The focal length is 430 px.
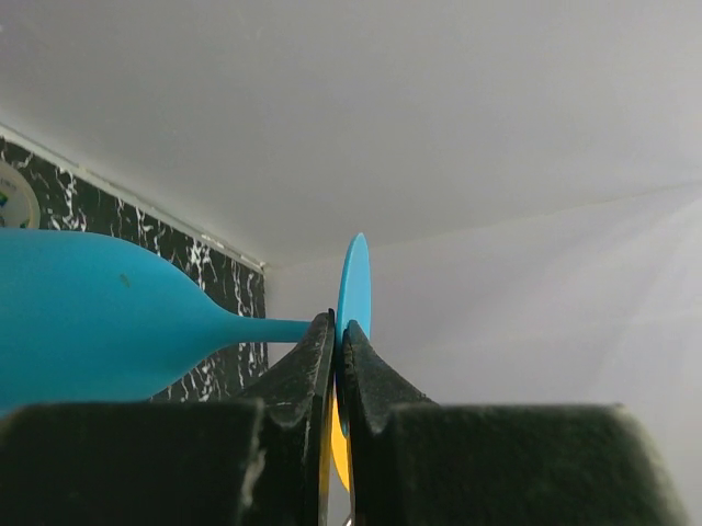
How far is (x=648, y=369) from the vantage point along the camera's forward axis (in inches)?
28.81

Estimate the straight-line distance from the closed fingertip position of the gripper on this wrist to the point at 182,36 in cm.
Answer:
39.6

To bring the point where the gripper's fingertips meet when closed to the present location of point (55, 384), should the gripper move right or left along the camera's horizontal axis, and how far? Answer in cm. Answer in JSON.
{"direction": "left", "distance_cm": 9.6}

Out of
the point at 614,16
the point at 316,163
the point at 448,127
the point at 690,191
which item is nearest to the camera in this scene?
the point at 614,16

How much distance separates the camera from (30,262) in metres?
0.144

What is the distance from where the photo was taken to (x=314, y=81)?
0.504 metres

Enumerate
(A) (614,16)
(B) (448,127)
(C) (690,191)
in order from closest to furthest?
(A) (614,16), (B) (448,127), (C) (690,191)

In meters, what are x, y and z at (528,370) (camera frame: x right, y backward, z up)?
(0.344, -0.796, -0.196)

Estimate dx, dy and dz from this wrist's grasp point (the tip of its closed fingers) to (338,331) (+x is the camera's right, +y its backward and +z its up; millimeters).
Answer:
(0, 26, 0)

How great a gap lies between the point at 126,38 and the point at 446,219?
2.116 feet

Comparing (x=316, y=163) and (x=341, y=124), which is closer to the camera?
(x=341, y=124)

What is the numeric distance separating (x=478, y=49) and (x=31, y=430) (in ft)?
1.842

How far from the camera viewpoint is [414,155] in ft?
2.218

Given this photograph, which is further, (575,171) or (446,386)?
(446,386)

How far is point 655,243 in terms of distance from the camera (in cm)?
79.7

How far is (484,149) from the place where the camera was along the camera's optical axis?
67.7 cm

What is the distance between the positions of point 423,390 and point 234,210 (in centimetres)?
49.9

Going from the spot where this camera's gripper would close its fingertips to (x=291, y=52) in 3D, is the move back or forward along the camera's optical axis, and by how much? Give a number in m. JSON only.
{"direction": "forward", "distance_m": 0.308}

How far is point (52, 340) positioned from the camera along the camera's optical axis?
0.141 m

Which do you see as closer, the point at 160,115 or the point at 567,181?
the point at 160,115

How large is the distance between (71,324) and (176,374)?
4.2 cm

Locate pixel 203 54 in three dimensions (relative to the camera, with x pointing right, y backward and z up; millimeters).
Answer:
(-145, -443, 220)

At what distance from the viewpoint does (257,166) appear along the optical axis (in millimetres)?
645

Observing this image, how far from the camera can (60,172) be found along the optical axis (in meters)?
0.516

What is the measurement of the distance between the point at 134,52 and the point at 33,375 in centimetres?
39.3

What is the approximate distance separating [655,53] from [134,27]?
595mm

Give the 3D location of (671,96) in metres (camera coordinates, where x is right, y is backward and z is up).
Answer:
(0.460, -0.594, 0.237)
